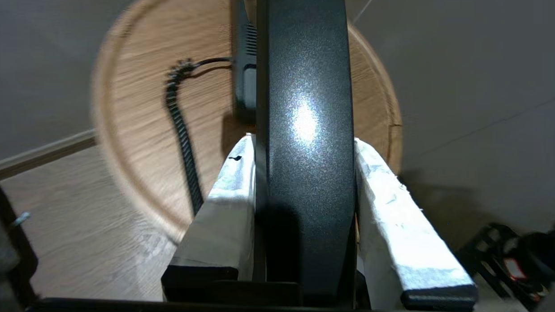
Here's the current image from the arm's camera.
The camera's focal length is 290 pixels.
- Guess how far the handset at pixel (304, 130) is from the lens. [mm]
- Roughly 95 mm from the viewpoint.
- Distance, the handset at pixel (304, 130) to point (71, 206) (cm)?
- Close to 95.6 cm.
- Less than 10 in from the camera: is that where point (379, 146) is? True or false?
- False
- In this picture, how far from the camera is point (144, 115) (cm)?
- Roughly 33.1 cm from the viewpoint.
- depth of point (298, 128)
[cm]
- About 9.5 cm.
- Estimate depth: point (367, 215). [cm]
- Estimated at 8.1 cm.
